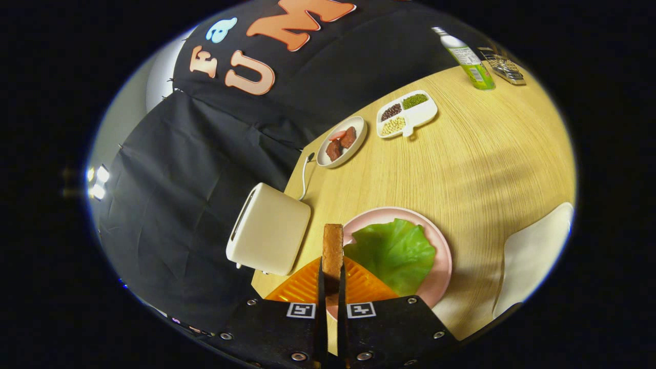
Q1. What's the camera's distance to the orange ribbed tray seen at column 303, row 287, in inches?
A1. 3.6

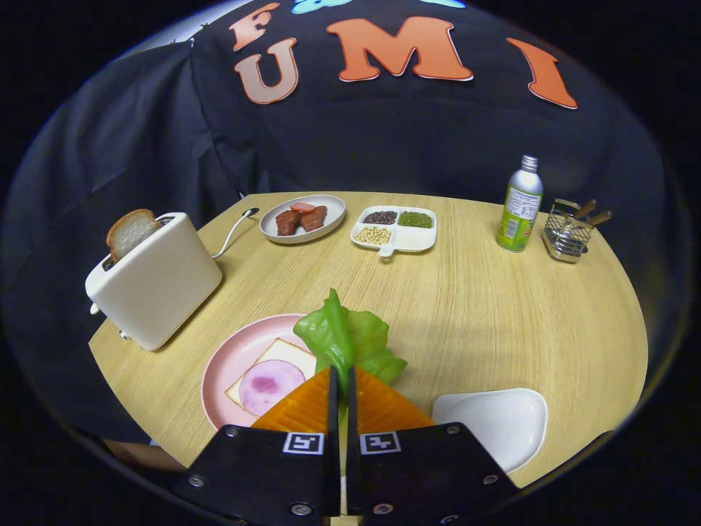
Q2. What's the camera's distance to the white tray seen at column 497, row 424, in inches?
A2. 6.1

